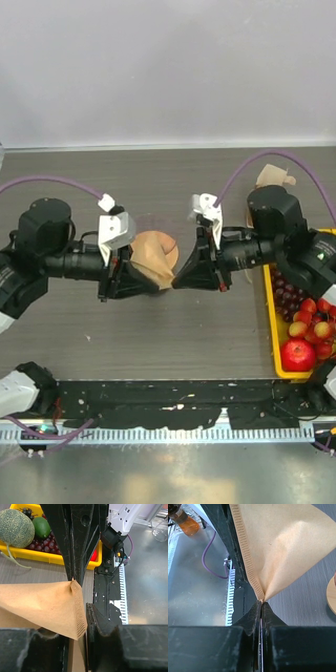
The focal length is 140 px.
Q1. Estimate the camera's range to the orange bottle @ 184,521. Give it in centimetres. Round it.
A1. 70

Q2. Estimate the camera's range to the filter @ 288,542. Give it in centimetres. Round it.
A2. 13

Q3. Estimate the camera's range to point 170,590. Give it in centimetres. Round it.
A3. 65

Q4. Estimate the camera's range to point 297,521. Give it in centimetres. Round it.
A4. 12

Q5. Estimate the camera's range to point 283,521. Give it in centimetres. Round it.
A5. 12

